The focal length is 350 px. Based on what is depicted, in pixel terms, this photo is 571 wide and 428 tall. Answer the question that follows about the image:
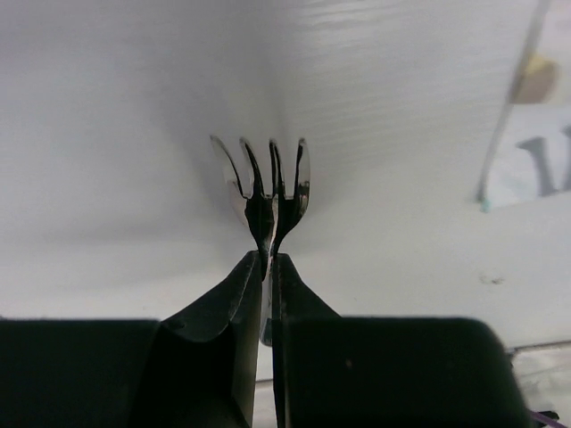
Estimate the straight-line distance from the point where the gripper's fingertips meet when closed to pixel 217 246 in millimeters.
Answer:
30

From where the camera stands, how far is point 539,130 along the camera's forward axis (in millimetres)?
124

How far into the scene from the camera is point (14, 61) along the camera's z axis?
0.310 feet

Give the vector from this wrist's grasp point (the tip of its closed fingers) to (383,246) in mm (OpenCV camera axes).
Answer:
(56, -3, 24)

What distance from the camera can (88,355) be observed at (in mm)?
32

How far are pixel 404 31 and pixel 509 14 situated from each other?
0.093 ft

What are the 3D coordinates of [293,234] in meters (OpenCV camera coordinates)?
(0.005, 0.007, 0.161)

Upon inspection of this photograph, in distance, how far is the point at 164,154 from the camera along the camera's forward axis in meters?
0.122

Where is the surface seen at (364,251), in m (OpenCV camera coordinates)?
(0.042, 0.016, 0.176)

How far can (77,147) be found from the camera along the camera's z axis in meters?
0.117

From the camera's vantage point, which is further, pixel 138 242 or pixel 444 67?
pixel 138 242

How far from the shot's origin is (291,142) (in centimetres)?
12.1

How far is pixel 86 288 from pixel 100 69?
0.429ft

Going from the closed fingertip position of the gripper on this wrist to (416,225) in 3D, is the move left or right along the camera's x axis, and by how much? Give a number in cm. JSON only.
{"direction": "right", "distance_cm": 6.8}

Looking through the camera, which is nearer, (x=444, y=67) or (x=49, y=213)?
(x=444, y=67)

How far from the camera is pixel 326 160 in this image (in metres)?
0.129

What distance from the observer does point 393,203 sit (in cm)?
15.0

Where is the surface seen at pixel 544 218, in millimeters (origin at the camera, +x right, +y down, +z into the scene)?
(126, 0, 166)

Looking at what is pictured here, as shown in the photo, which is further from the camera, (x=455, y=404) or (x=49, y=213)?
(x=49, y=213)

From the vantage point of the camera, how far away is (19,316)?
20.4 cm

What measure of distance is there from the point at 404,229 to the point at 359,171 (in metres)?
0.047

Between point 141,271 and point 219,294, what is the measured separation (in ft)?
0.320

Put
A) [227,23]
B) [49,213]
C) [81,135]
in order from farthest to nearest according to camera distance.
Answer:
1. [49,213]
2. [81,135]
3. [227,23]

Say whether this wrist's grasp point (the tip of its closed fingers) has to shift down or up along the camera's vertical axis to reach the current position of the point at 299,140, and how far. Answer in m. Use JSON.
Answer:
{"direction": "up", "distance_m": 0.044}

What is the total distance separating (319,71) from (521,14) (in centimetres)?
5.6

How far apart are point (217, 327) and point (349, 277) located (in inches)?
5.29

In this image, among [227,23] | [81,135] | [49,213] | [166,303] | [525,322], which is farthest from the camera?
[525,322]
